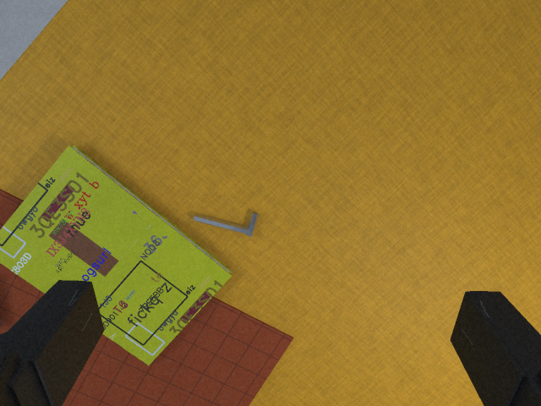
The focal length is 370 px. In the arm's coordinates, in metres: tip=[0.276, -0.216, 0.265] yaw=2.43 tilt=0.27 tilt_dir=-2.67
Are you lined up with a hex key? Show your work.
Hex key: at (228, 225)
Where the gripper would land: (251, 181)
Gap right in the image ≈ -0.021 m
Gap up in the image ≈ -0.040 m
Image right, in the arm's axes = (cos(yaw), sin(yaw)) = (cos(2.43), sin(2.43)) = (-0.757, 0.653)
Image up, in the arm's axes = (-sin(yaw), cos(yaw)) = (-0.653, -0.757)
Move = gap right × image right + gap up × image up = -0.021 × (-0.757, 0.653) + (-0.040) × (-0.653, -0.757) = (0.042, 0.017) m
Target = tip + move = (0.276, -0.216) + (0.042, 0.017) = (0.318, -0.199) m
Distance to move = √(0.042² + 0.017²) = 0.045 m
Lined up (within 0.02 m)? 0.045 ≥ 0.02, so no
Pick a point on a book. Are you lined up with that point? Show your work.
Book: at (111, 253)
Where the gripper would land: (251, 181)
Gap right in the image ≈ -0.124 m
Gap up in the image ≈ -0.062 m
Image right, in the arm's axes = (cos(yaw), sin(yaw)) = (cos(2.43), sin(2.43)) = (-0.757, 0.653)
Image up, in the arm's axes = (-sin(yaw), cos(yaw)) = (-0.653, -0.757)
Move = gap right × image right + gap up × image up = -0.124 × (-0.757, 0.653) + (-0.062) × (-0.653, -0.757) = (0.134, -0.034) m
Target = tip + move = (0.276, -0.216) + (0.134, -0.034) = (0.410, -0.250) m
Distance to move = √(0.134² + (-0.034)²) = 0.138 m
Lined up (within 0.02 m)? 0.138 ≥ 0.02, so no
